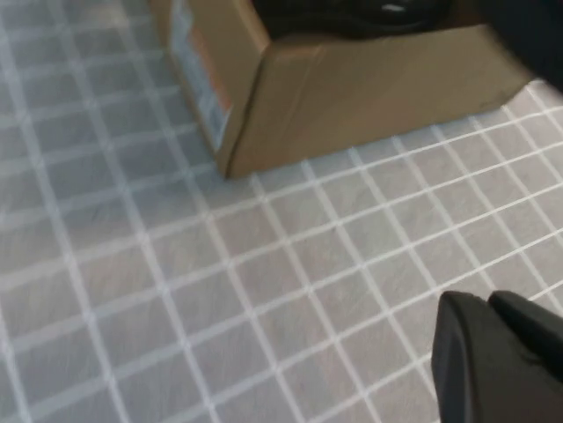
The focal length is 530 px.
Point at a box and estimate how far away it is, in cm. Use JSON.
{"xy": [274, 103], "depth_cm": 34.2}
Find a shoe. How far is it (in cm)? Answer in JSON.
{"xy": [345, 18], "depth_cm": 49.0}
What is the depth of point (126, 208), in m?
0.380
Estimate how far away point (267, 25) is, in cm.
46.8
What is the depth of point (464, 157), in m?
0.495
